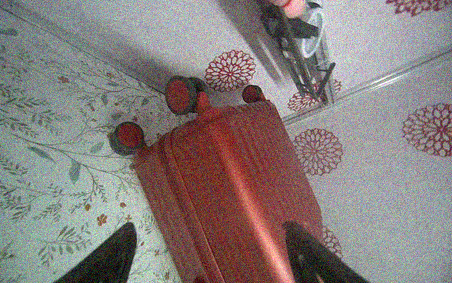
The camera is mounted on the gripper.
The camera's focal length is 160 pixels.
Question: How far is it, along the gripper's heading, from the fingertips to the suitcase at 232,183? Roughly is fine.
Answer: about 10 cm

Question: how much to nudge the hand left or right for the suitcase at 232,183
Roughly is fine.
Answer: 2 cm to the right

